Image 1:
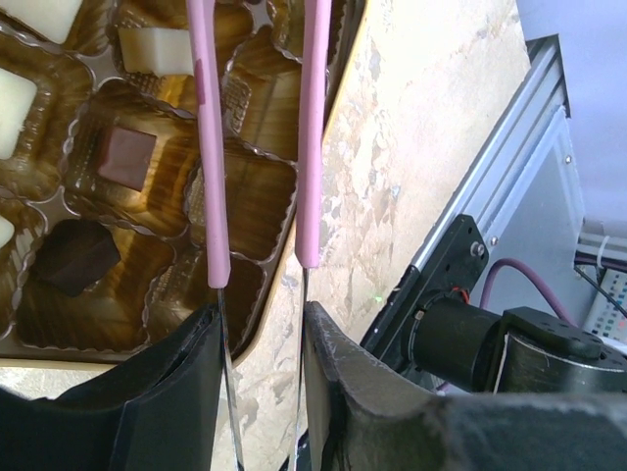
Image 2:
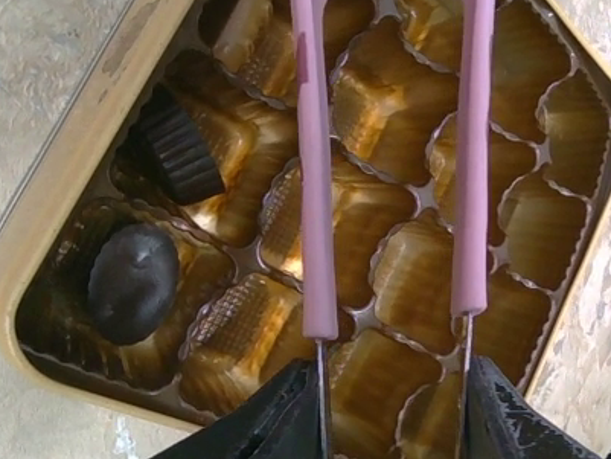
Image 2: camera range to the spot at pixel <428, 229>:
22.2 centimeters
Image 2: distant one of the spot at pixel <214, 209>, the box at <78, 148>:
The spot at pixel <214, 209>
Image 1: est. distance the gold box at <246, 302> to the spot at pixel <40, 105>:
10.5 centimeters
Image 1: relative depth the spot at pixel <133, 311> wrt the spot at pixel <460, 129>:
-19.7 centimeters
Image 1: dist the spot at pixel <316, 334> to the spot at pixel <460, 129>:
29.4 centimeters
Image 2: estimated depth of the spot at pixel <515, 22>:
22.9 centimeters
